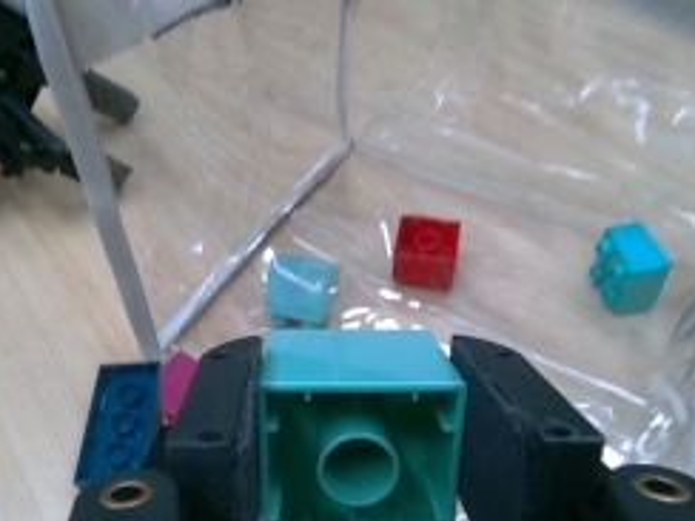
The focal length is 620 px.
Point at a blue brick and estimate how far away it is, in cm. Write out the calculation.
Location: (630, 269)
Endpoints: (602, 237), (654, 301)
Apparent size = √((654 - 602)² + (301 - 237)²) = 82 px
Actual size ≈ 4.0 cm
Depth = focal length · actual size / apparent size = 620 · 4.0 / 82 = 30.2 cm
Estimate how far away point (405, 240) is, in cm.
33.4
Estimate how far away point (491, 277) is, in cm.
33.1
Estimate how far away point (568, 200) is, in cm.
36.1
